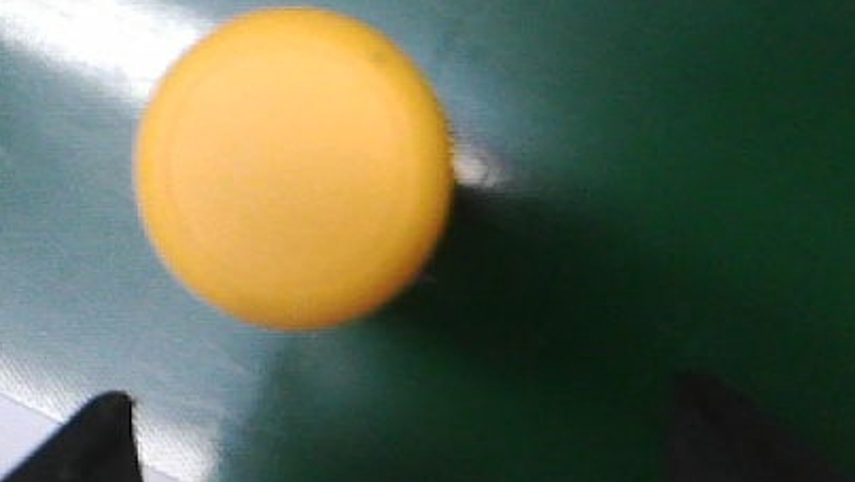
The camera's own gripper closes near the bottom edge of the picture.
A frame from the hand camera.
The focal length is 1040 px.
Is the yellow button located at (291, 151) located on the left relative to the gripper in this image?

Yep

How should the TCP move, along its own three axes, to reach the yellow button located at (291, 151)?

Left by 0.014 m, up by 0.035 m, forward by 0.005 m

